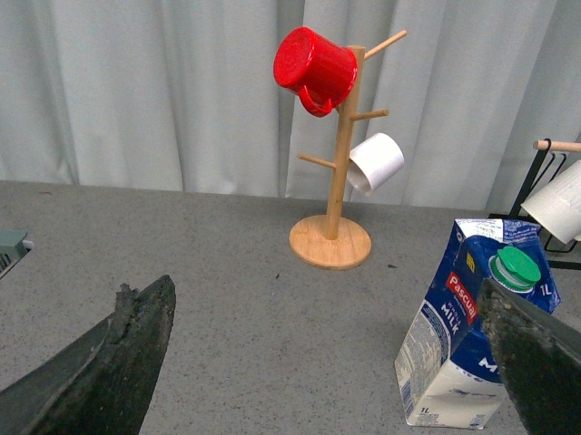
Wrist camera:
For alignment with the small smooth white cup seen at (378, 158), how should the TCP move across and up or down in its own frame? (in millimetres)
111 millimetres right, then 105 millimetres down.
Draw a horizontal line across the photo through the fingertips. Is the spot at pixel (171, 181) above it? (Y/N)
Y.
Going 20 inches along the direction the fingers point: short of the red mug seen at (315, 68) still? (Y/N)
N.
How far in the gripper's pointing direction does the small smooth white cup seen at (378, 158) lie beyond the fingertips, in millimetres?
About 395 millimetres.
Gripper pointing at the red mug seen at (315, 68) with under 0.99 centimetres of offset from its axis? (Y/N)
N.
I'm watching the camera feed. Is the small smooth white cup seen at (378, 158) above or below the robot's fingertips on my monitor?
Above.
